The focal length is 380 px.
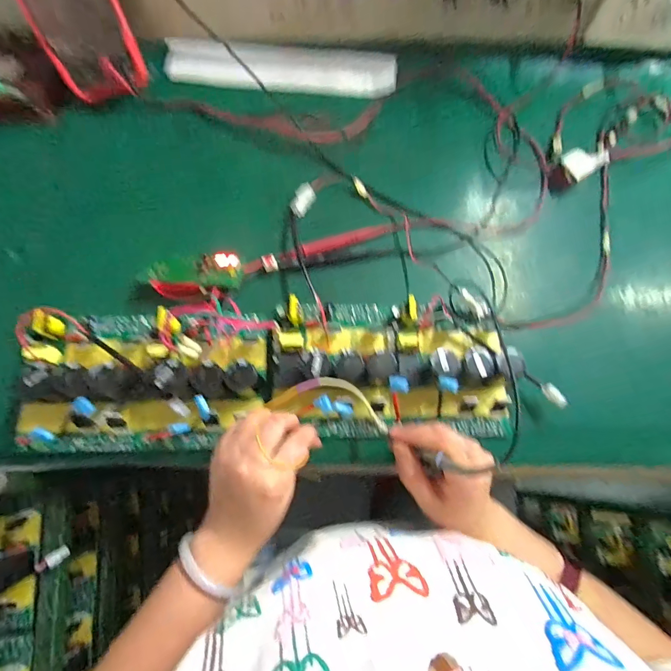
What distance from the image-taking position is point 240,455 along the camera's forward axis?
12.38 inches

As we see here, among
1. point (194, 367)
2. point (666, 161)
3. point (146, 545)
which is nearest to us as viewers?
point (194, 367)

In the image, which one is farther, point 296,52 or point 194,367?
point 296,52

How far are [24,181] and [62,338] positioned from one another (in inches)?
8.88

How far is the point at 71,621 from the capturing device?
1.635ft

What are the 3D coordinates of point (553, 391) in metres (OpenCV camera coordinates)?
(0.218, 0.056, 0.384)

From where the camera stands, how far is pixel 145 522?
66.3 centimetres

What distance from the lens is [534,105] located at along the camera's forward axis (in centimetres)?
50.7

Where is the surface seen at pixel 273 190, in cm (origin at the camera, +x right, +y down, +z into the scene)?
(-7.5, -17.5, 46.3)

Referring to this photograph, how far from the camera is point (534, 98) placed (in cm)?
50.7

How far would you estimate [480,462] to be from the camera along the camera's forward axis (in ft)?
1.064

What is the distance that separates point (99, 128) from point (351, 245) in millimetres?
359

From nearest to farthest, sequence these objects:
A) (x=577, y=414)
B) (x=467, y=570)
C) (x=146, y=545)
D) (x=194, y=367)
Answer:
(x=467, y=570) < (x=194, y=367) < (x=577, y=414) < (x=146, y=545)

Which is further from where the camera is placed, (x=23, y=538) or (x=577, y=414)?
(x=577, y=414)

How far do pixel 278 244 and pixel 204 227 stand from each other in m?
0.094

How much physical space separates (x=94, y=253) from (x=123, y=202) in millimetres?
73

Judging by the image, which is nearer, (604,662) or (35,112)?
(604,662)

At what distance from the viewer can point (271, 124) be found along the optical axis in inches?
18.59

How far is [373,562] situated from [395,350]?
203mm

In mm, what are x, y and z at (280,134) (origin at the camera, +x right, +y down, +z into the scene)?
(-67, -245, 468)

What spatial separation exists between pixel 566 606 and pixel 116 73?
0.698 meters

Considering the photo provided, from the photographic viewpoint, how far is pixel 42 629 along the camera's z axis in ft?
1.361

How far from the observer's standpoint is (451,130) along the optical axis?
483 millimetres
